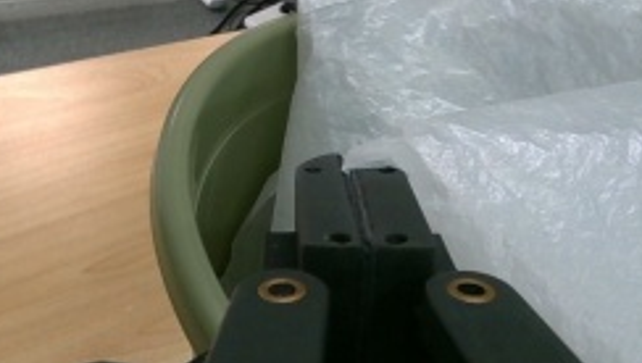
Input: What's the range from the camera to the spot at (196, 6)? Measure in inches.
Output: 73.7
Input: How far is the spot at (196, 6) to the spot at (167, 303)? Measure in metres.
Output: 1.689
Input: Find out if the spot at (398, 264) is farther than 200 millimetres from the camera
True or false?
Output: False.
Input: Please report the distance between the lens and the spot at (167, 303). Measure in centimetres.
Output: 33.9
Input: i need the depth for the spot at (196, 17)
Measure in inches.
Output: 72.1
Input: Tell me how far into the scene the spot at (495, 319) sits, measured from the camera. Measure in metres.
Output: 0.070
